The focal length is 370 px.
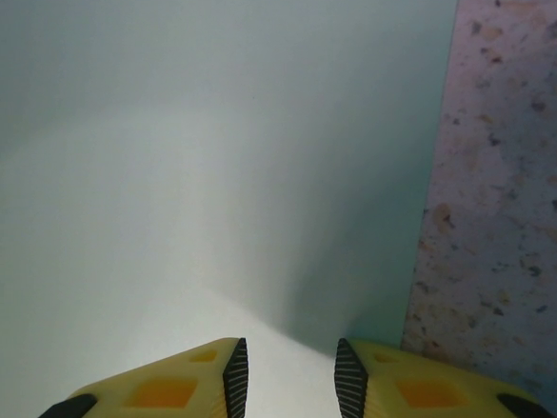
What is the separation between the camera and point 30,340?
214 millimetres

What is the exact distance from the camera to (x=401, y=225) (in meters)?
0.077

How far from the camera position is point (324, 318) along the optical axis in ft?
0.303

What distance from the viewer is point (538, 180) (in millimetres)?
61

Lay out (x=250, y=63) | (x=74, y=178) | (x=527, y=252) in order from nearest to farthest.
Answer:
1. (x=527, y=252)
2. (x=250, y=63)
3. (x=74, y=178)

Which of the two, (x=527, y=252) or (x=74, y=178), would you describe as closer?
(x=527, y=252)

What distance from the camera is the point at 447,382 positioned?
2.59 inches

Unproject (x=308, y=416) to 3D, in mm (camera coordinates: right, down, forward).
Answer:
(8, 58, 102)

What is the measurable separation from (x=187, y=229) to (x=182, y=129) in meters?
0.030

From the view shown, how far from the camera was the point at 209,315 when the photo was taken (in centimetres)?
11.7

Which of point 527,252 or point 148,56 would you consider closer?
point 527,252

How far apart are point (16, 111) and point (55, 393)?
15.4 cm

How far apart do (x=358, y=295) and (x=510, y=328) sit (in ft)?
0.101

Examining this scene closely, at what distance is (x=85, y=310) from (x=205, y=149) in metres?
0.110

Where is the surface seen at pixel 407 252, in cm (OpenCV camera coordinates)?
(2.7, 0.9, 7.7)

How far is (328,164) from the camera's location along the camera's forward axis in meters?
0.083

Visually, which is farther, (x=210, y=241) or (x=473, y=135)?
(x=210, y=241)

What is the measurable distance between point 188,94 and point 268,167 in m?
0.032

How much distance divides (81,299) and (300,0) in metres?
0.152

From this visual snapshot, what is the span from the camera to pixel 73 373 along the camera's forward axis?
0.189 m

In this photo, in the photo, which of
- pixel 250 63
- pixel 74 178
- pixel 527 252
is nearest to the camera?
pixel 527 252

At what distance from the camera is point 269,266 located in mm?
99

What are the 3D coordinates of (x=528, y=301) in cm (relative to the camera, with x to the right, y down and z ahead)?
(4.6, 1.7, 6.6)
